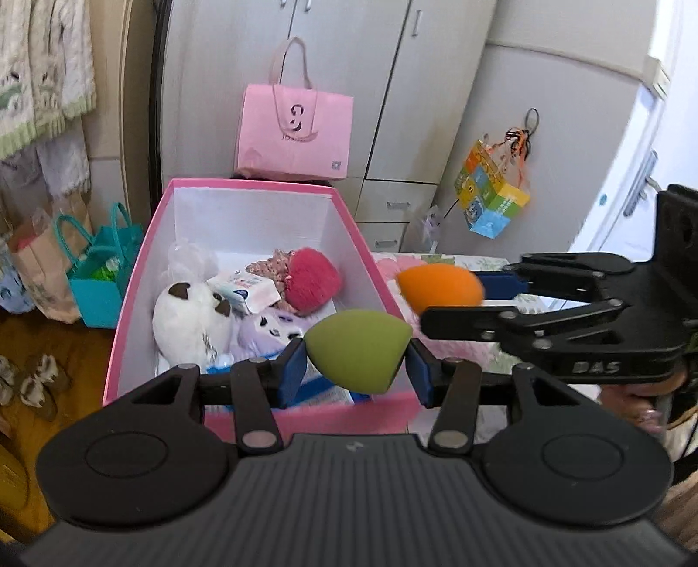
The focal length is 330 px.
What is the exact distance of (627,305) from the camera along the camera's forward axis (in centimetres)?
12.9

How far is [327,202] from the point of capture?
0.40 metres

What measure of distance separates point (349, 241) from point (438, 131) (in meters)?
0.96

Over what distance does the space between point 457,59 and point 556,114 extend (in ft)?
1.38

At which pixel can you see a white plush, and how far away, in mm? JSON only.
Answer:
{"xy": [192, 322], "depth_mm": 235}

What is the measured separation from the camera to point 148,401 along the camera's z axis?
73mm

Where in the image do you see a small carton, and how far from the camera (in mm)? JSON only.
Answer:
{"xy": [246, 292], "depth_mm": 304}

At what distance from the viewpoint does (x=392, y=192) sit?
48.15 inches

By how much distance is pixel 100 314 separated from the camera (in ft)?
2.33

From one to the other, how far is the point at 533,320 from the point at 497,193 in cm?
80.1

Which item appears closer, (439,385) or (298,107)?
(439,385)

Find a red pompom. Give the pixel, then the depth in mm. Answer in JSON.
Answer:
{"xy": [311, 279], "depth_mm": 326}

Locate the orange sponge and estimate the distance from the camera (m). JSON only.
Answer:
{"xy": [439, 288], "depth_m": 0.176}

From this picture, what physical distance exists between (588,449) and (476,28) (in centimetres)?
127.5

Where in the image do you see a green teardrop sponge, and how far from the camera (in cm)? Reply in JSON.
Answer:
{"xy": [358, 349], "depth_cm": 13.6}

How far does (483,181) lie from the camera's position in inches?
35.53

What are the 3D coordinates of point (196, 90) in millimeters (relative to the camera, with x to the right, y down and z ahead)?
(-435, -504, 737)

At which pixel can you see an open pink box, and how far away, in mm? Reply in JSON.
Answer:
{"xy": [131, 305], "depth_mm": 190}

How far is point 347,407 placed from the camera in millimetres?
169

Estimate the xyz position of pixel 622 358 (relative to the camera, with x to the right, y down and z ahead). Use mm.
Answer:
(110, 36, 94)

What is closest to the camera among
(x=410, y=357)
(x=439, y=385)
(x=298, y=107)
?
(x=439, y=385)

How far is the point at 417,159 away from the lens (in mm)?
1165

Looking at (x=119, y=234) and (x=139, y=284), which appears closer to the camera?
(x=139, y=284)
